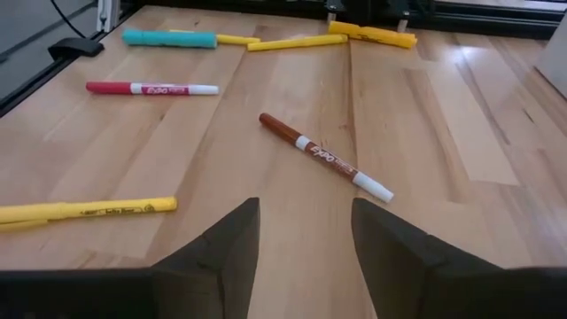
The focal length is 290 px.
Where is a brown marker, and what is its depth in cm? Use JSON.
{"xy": [324, 157], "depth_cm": 23.8}
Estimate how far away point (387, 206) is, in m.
0.215
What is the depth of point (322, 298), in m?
0.170
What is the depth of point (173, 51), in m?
0.364
